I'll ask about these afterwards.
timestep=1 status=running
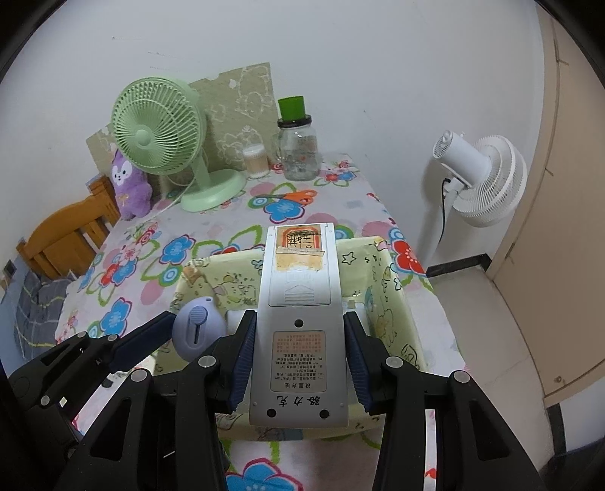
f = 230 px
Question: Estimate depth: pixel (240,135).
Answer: I'd estimate 53.8 cm.

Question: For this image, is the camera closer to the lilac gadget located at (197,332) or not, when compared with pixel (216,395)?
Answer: No.

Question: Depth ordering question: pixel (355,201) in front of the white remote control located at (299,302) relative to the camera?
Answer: No.

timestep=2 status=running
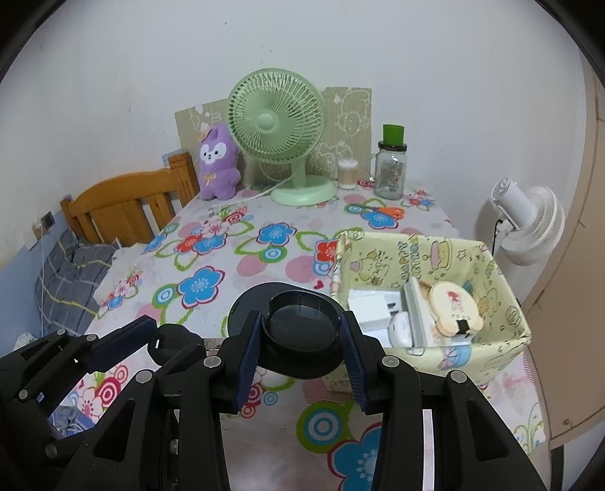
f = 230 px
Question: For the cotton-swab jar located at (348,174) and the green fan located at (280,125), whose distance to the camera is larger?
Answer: The cotton-swab jar, I'd say.

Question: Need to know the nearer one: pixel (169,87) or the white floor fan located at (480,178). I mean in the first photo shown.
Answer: The closer one is pixel (169,87).

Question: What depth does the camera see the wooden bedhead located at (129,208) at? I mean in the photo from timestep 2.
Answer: It's roughly 75.5 cm from the lens.

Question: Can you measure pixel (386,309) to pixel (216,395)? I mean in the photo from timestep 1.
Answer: Roughly 15.4 cm.

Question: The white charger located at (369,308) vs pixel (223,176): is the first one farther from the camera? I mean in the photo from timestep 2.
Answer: No.

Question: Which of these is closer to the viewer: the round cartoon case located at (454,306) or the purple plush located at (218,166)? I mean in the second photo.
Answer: Looks like the round cartoon case.

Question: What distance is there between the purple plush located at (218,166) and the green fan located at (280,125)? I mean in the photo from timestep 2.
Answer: Somewhere around 26.0 cm.

